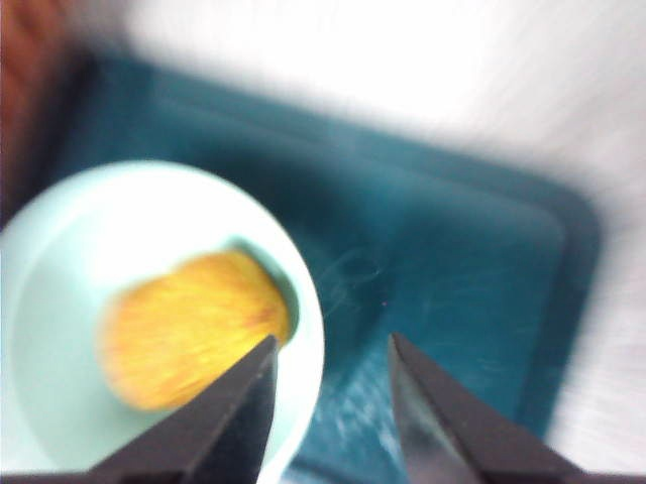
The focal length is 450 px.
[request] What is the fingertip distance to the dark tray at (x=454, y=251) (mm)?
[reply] About 92 mm straight-line.
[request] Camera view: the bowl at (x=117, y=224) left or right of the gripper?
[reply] Left!
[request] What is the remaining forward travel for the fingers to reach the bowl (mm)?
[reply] Looks like 69 mm.
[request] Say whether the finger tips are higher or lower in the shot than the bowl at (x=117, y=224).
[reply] The finger tips are lower in the shot.
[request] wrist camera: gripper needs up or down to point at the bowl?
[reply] Head up to aim at the bowl.
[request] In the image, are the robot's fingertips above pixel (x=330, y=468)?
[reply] Yes.
